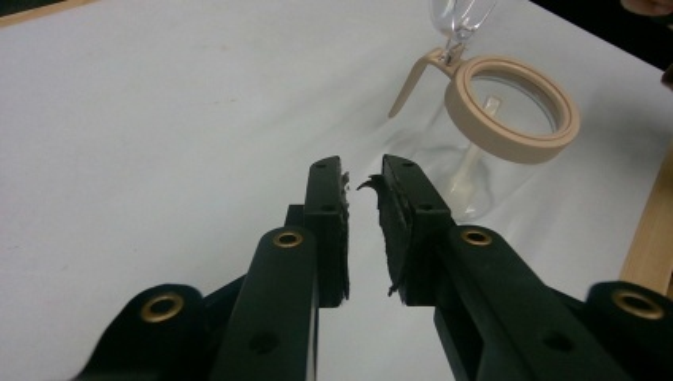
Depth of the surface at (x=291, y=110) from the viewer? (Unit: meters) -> Approximately 0.297 meters
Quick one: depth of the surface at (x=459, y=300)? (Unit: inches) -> Approximately 2.8 inches
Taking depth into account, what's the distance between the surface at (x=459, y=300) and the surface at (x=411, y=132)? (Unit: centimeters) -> Approximately 25.6 centimeters
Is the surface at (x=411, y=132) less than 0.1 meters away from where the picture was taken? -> Nope
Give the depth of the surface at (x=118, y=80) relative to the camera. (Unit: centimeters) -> Approximately 27.9 centimeters
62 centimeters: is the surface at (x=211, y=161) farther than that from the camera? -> Nope
